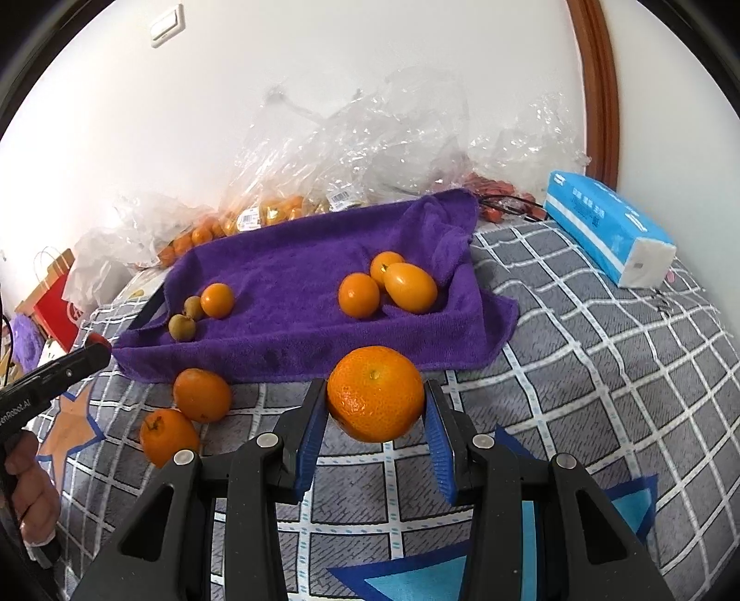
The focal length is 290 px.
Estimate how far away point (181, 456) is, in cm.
6.2
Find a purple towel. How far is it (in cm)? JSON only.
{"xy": [296, 257], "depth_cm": 31.8}
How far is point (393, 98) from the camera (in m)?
0.23
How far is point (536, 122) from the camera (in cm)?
30.7
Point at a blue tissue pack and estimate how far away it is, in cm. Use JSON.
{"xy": [579, 199], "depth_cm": 22.1}
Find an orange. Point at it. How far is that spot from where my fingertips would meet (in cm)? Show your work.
Where the fingertips would meet: at (377, 394), depth ≈ 12.9 cm
Orange: at (373, 389), depth ≈ 10.3 cm
Ahead = object depth - fingertip depth = 10.3 - 12.9 = -2.6 cm
Right of the fingertips ≈ -0.2 cm
Down from the fingertips ≈ -0.9 cm
Distance = √(ahead² + right² + down²) = √((-2.6)² + (-0.2)² + (-0.9)²) = 2.8 cm
